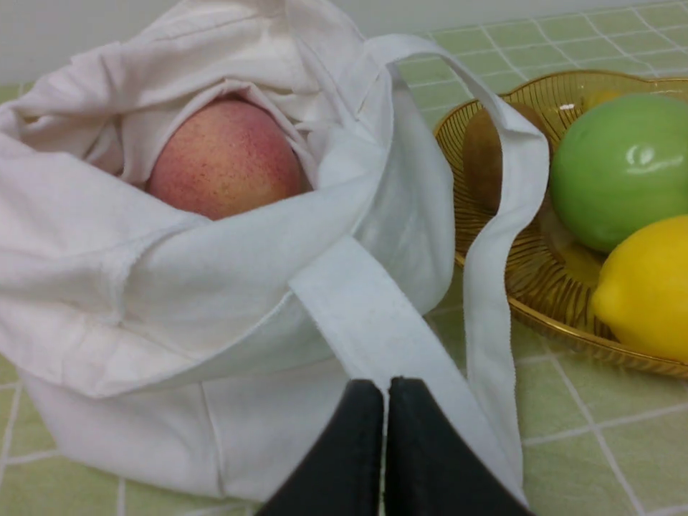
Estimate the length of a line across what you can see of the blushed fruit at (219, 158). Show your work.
Physical span ≈ 7.2 cm
Edge pixels: (147, 183), (284, 137)
Span in pixels = √((284 - 147)² + (183 - 137)²) = 145 px
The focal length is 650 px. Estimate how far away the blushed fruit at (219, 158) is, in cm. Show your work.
Depth = focal length · physical span / span in pixels = 650 · 7.2 / 145 = 32.3 cm
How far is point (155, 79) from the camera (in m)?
0.31
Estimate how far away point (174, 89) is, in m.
0.31
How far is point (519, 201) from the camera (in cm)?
29.5
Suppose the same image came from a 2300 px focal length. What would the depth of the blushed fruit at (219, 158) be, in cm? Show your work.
Depth = focal length · physical span / span in pixels = 2300 · 7.2 / 145 = 114.2 cm
